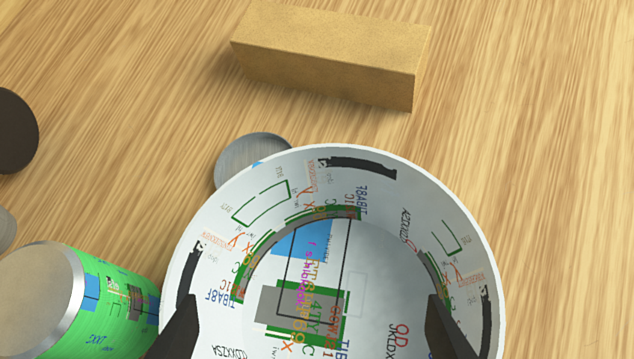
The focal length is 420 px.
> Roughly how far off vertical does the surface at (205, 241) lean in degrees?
13
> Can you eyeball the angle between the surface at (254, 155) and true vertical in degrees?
90
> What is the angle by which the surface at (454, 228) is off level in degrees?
76
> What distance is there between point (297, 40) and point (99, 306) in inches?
10
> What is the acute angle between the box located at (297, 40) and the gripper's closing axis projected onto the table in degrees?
20
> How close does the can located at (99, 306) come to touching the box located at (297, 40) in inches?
9
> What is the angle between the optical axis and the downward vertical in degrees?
27
